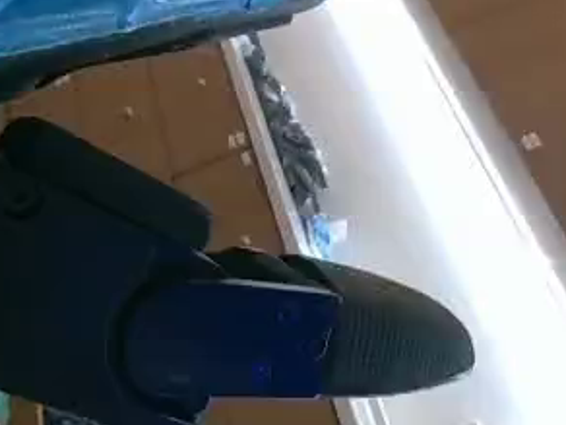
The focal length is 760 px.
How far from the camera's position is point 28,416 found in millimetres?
1657

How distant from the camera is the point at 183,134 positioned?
8.224ft

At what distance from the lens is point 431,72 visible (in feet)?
7.91

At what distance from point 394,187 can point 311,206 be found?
0.28 metres

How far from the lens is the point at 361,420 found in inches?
70.19

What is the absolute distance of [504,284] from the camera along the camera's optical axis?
6.700 ft

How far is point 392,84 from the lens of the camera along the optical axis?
102.49 inches

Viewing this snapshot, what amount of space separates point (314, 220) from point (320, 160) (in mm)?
240

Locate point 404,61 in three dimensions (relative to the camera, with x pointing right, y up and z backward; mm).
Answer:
(430, 536, -2643)

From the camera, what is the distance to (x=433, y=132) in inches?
95.12

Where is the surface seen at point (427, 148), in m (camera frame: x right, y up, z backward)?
(0.462, 0.205, -2.396)

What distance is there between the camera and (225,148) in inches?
96.03

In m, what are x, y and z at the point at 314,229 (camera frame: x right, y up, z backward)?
(0.104, -0.053, -2.412)

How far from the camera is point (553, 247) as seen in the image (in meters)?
1.86

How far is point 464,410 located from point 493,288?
0.34 metres
